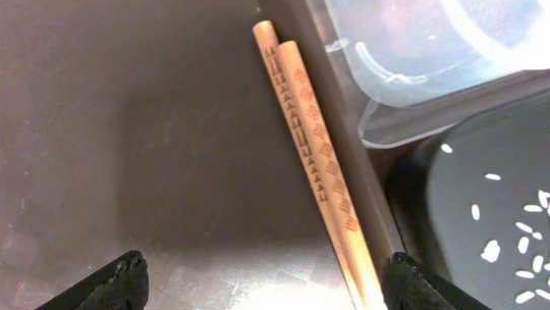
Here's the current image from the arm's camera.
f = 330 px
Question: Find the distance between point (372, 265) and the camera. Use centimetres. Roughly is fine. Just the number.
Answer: 12

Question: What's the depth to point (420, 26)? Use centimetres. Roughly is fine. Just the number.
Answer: 13

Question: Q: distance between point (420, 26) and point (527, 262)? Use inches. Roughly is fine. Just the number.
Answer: 4

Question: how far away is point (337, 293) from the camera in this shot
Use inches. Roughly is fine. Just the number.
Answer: 5

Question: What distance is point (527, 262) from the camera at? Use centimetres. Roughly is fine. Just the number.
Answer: 13

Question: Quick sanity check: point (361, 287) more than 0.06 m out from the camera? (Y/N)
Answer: Y

